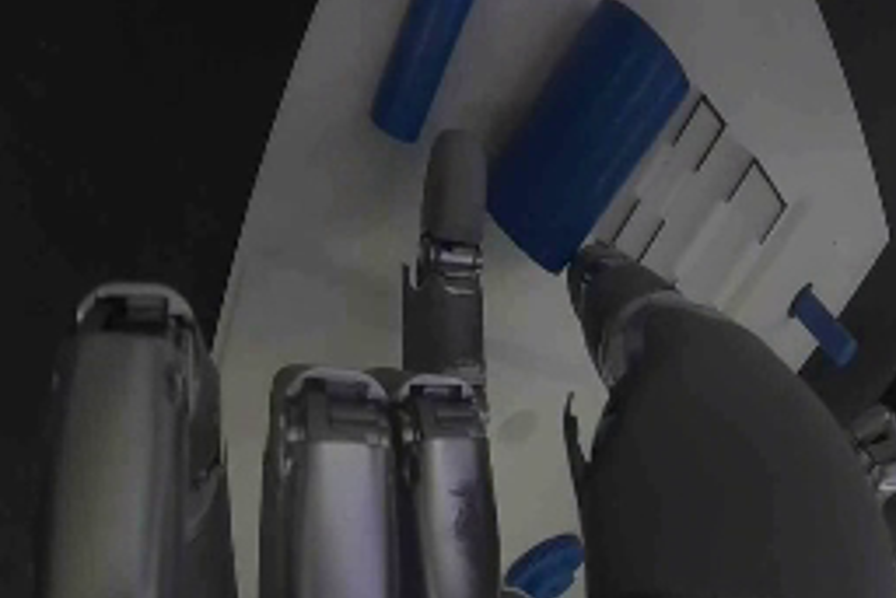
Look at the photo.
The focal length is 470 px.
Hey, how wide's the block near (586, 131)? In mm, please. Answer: approximately 31 millimeters
